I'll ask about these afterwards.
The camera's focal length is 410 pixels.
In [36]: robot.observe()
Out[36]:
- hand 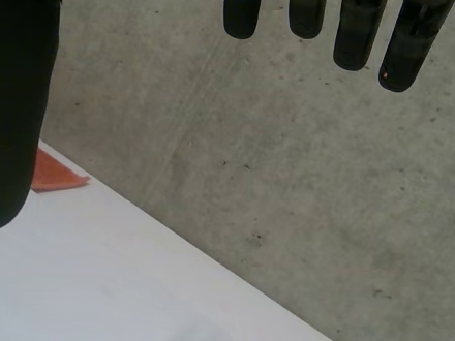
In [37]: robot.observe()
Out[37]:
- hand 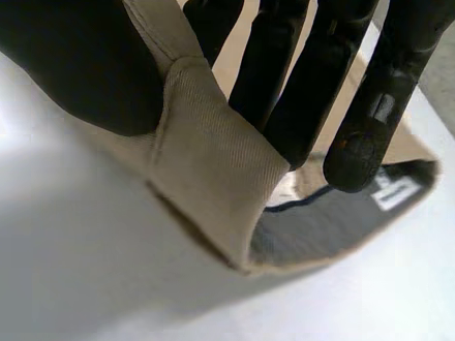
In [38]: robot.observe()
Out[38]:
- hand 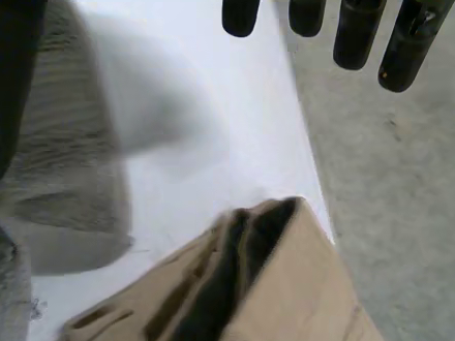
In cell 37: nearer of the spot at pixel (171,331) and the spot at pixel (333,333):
spot at pixel (171,331)
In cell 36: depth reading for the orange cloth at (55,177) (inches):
26.0
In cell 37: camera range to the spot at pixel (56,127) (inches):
7.5
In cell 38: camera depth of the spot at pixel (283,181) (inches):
16.5
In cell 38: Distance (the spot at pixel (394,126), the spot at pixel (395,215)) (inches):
4.7
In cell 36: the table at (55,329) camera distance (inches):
14.6
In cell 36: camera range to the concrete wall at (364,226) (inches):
24.6
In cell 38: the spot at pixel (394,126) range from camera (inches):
20.4
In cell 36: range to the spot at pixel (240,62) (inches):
26.4
